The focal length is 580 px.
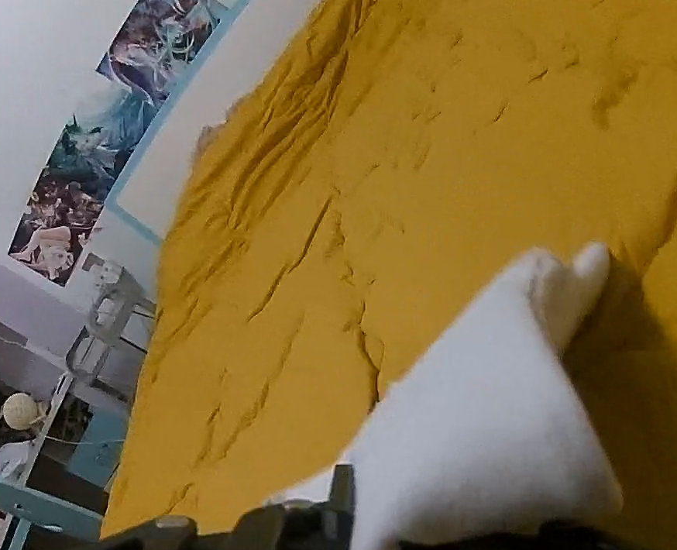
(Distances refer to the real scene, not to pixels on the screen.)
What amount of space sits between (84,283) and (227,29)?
1.16 metres

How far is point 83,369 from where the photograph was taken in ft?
6.33

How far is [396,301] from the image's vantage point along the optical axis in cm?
56.4

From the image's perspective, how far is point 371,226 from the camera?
769mm

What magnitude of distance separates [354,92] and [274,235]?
0.43 meters

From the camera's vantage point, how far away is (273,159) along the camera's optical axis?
59.52 inches

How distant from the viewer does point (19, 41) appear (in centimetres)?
180.3

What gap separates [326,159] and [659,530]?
45.07 inches

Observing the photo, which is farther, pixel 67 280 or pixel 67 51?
pixel 67 280

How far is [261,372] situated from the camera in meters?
0.82

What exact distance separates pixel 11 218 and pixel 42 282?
1.022 feet

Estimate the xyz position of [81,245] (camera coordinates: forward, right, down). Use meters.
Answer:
(2.184, -1.028, -0.137)

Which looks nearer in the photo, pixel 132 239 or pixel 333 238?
pixel 333 238

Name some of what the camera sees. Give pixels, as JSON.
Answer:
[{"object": "white sock", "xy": [490, 408]}]

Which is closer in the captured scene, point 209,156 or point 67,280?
point 209,156

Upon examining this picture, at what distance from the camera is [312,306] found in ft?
2.58

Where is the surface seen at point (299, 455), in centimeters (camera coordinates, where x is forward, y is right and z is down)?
(55.0, -3.9, 17.5)

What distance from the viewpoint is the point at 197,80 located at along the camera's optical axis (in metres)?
1.85
